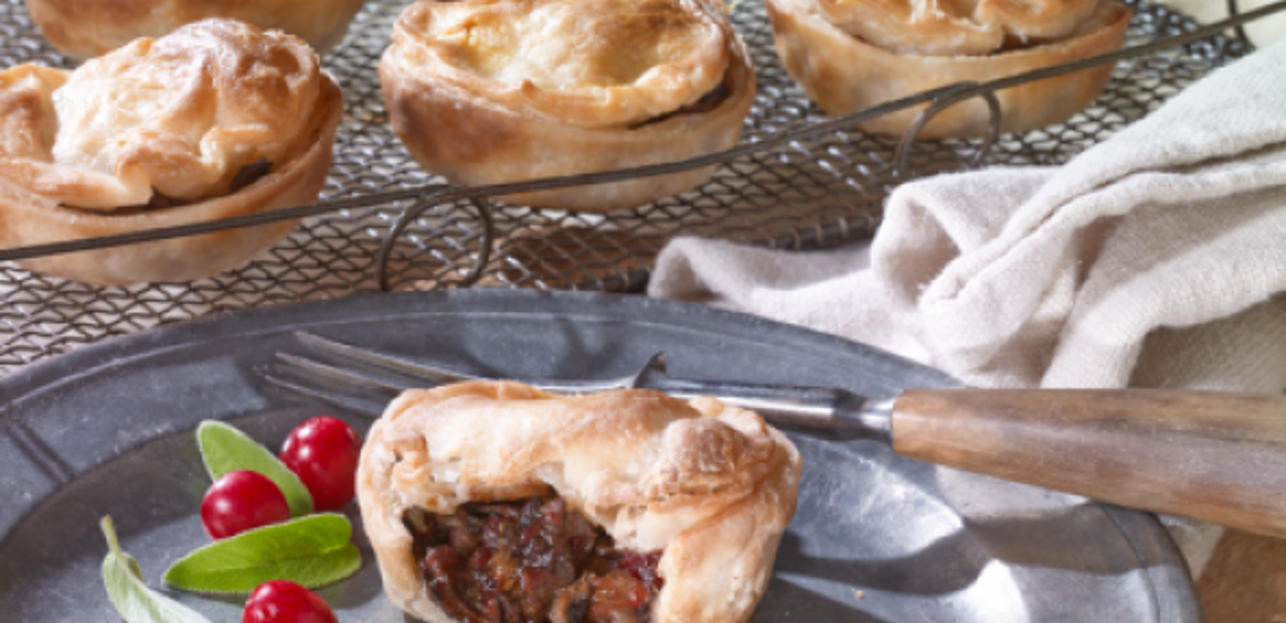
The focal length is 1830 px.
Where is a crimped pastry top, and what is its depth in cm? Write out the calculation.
Pixel: (583, 452)
Edges: (383, 439), (796, 461)
Size in pixels = √((796 − 383)² + (461 − 439)²) = 414 px
Actual size ≈ 5.8 cm
Depth = focal length × actual size ÷ size in pixels = 1830 × 5.8 ÷ 414 = 25.6 cm
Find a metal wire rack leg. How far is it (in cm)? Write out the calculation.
Pixel: (415, 215)
Edges: (379, 252), (494, 233)
Size in pixels = √((494 − 379)² + (252 − 233)²) = 117 px
Actual size ≈ 2.1 cm
Depth = focal length × actual size ÷ size in pixels = 1830 × 2.1 ÷ 117 = 32.8 cm
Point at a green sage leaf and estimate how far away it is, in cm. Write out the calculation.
Pixel: (270, 558)
Edges: (164, 578), (350, 543)
Size in pixels = √((350 − 164)² + (578 − 543)²) = 189 px
Actual size ≈ 2.7 cm
Depth = focal length × actual size ÷ size in pixels = 1830 × 2.7 ÷ 189 = 26.1 cm
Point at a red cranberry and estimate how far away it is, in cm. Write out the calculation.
Pixel: (324, 459)
Edges: (313, 417), (337, 509)
Size in pixels = √((337 − 313)² + (509 − 417)²) = 95 px
Actual size ≈ 1.4 cm
Depth = focal length × actual size ÷ size in pixels = 1830 × 1.4 ÷ 95 = 27.0 cm
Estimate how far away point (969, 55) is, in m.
0.358
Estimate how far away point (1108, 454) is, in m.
0.256
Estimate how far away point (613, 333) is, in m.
0.309
